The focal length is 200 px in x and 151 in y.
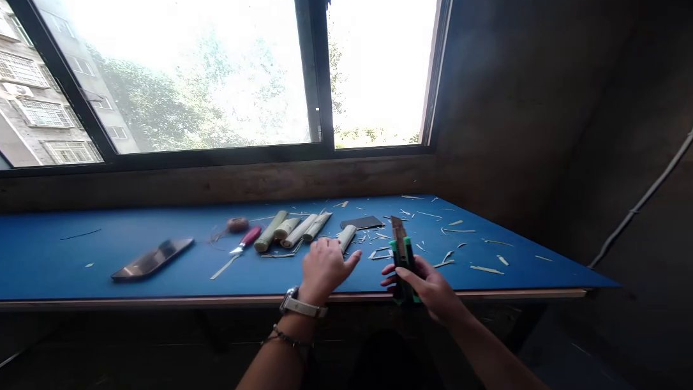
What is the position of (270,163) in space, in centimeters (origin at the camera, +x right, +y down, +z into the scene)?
(-33.3, -18.2, 85.6)

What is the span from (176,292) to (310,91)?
2.922ft

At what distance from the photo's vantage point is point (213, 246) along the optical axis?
1.527 feet

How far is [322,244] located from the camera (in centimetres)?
34.1

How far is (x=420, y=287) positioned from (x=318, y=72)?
0.883 m

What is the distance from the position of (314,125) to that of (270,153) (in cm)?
24.1

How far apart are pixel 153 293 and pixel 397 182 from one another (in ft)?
2.936

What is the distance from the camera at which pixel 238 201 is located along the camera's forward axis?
896 millimetres

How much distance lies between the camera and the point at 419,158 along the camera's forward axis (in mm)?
880

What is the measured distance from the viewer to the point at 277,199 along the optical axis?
914mm

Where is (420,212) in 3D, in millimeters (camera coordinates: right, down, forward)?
(243, 80, 697)

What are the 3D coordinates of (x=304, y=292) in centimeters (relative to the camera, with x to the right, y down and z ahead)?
(-5.7, 17.5, 25.6)

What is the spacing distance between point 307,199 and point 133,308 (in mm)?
691

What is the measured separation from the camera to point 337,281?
279mm

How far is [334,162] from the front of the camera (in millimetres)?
888

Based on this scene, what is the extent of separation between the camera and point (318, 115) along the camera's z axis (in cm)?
81.1

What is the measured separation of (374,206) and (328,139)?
0.411 metres

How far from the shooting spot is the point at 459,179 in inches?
36.04
